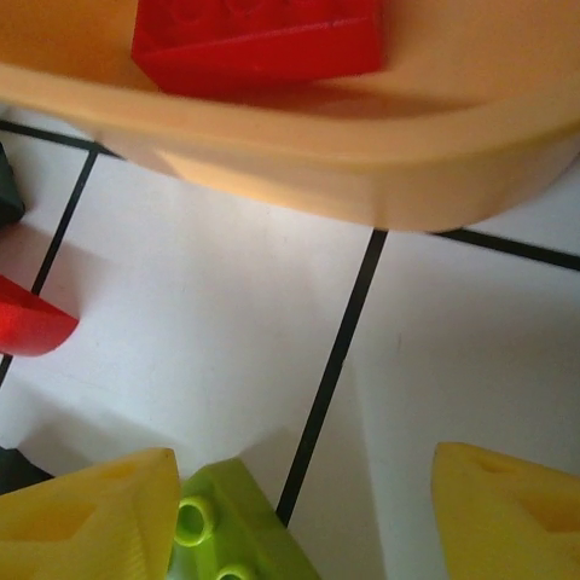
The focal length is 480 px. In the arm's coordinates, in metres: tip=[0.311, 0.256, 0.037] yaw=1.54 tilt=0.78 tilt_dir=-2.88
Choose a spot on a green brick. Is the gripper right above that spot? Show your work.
Green brick: pixel (226, 526)
Going straight down, the gripper lands at: (329, 463)
Gap right in the image ≈ -0.019 m
Gap up in the image ≈ -0.012 m
Image right, in the arm's axes = (cos(yaw), sin(yaw)) = (cos(1.54), sin(1.54)) = (0.031, 1.000)
Image up, in the arm's axes = (-sin(yaw), cos(yaw)) = (-1.000, 0.031)
Move = gap right × image right + gap up × image up = -0.019 × (0.031, 1.000) + (-0.012) × (-1.000, 0.031) = (0.011, -0.019) m
New position = tip + move = (0.311, 0.256) + (0.011, -0.019) = (0.322, 0.237) m
Distance to move = √(0.011² + (-0.019)²) = 0.022 m
Lined up (within 0.02 m)? 0.022 ≥ 0.02, so no
